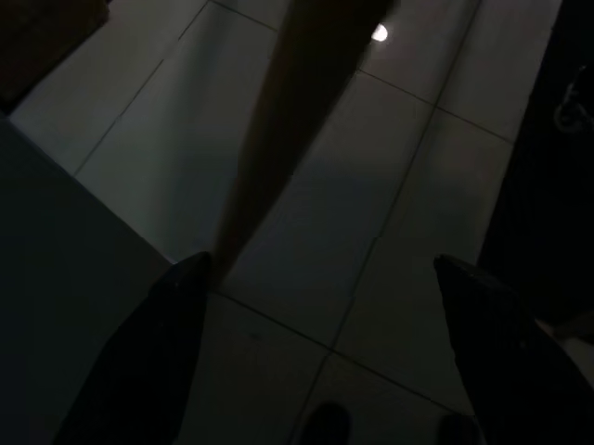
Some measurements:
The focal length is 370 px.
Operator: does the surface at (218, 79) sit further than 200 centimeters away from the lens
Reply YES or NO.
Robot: NO
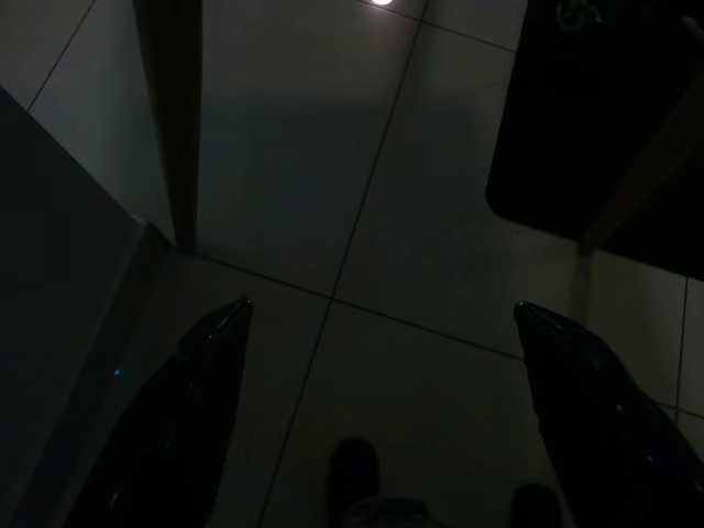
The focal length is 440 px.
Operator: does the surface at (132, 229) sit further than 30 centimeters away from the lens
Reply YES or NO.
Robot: YES
